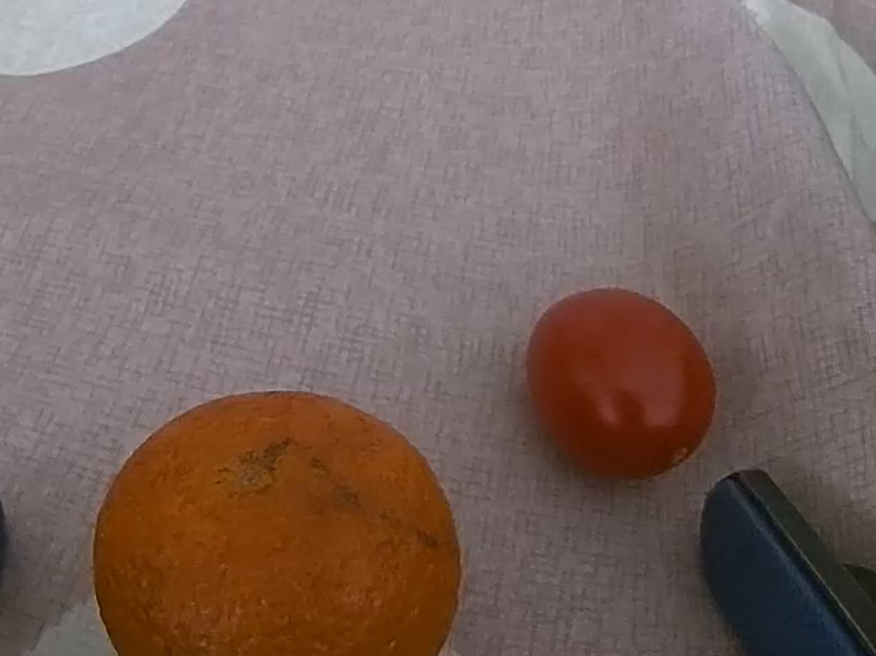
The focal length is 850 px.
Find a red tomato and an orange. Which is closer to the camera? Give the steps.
Red tomato: pixel (619, 373), depth ~ 10.9 cm
Orange: pixel (276, 541), depth ~ 7.6 cm
Comparison: 7.6 < 10.9
Closer: orange
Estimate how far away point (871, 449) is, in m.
0.094
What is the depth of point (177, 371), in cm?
13.1
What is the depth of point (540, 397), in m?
0.116
